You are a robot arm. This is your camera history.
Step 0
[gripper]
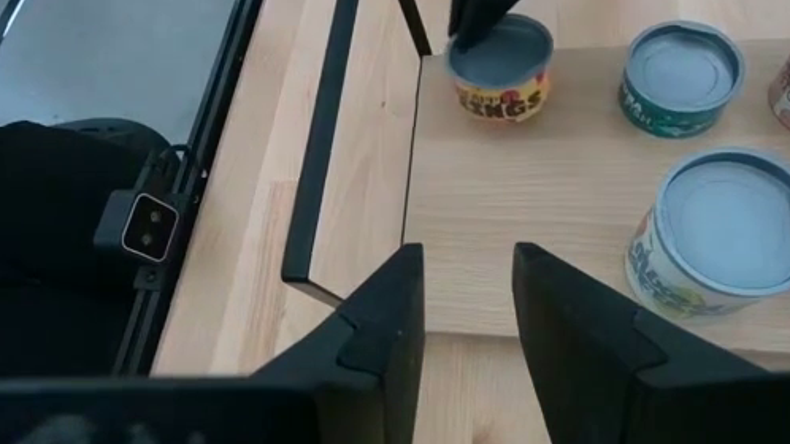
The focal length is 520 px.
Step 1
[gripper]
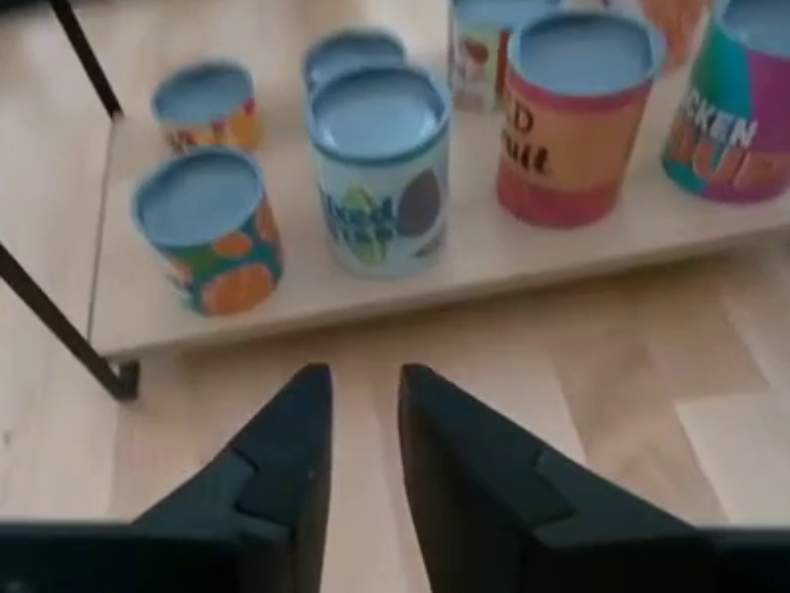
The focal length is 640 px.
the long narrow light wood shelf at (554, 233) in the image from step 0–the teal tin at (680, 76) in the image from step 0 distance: 4.8 inches
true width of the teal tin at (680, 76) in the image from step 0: 2.5 inches
